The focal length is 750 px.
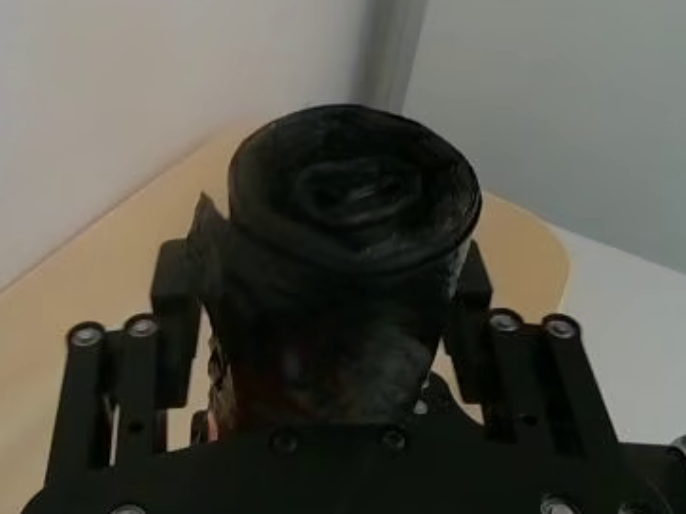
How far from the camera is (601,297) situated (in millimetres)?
570

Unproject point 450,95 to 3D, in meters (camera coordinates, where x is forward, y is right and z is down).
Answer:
(0.749, 0.108, -0.163)

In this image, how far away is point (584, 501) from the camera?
106 millimetres

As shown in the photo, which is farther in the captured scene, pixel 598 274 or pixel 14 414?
pixel 598 274

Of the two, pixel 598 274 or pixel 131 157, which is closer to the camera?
pixel 131 157

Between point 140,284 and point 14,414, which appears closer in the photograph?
point 14,414

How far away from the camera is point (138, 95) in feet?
1.36

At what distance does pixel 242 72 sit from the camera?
1.720 feet

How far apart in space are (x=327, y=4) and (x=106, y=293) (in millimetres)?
324

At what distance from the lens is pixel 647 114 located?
685 mm

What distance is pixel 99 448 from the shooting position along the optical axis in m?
0.13

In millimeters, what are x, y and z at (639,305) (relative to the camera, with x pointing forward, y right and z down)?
(570, 220, 35)

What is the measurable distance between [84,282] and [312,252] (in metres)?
0.33

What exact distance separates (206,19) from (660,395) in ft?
1.24

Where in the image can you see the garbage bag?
(350, 205)

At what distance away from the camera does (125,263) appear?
0.45 m

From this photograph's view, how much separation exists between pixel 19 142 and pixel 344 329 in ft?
0.88

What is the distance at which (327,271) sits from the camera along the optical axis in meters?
0.12
